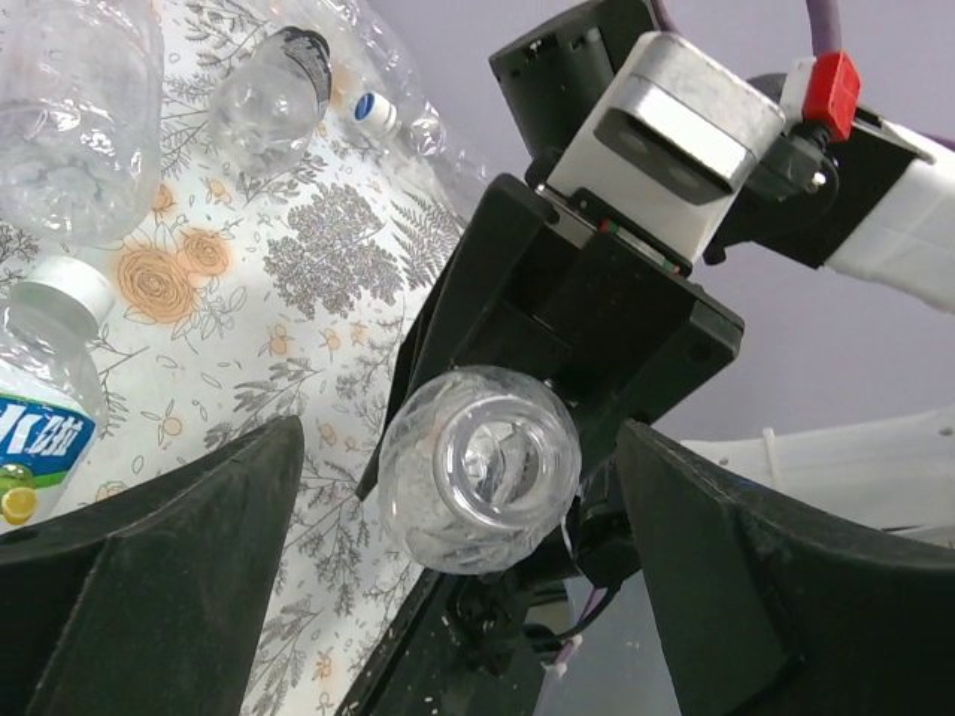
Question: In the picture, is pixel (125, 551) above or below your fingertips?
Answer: below

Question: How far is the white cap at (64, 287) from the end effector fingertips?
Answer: 17.0 cm

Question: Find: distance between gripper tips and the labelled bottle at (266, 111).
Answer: 28.6 cm

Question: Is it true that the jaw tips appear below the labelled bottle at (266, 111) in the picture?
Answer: yes

